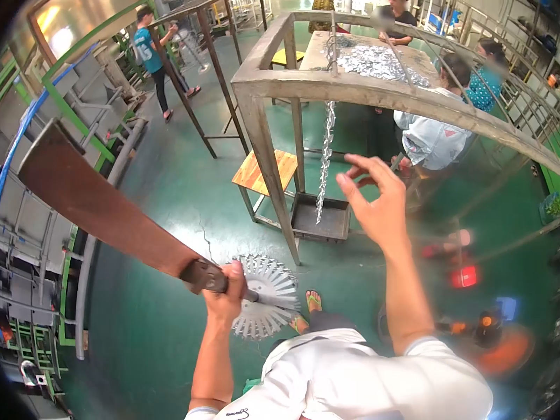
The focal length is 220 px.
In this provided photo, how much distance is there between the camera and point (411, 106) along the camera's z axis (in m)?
0.214

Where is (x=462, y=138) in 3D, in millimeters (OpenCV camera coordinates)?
(891, -355, 730)

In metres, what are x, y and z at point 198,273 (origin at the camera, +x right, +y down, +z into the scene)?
(-0.086, 0.066, 0.208)

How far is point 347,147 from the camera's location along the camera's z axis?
5.722ft

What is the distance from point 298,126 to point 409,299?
2.344 feet

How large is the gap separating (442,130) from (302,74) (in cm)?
94.5

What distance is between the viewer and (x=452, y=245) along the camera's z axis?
1270 millimetres

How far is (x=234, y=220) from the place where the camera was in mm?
1780

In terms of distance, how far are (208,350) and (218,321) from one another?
0.244ft

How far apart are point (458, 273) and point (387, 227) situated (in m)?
1.577

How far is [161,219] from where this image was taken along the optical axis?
1.854m

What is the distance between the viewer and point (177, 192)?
1.948 metres

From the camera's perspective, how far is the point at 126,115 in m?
2.295

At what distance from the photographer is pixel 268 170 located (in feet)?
1.418

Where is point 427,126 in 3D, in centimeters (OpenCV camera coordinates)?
(71.7, -40.9, 81.4)

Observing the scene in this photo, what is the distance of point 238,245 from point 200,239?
345 mm

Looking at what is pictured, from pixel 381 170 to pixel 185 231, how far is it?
1.813 meters

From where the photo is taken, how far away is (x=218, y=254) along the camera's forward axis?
5.438 feet
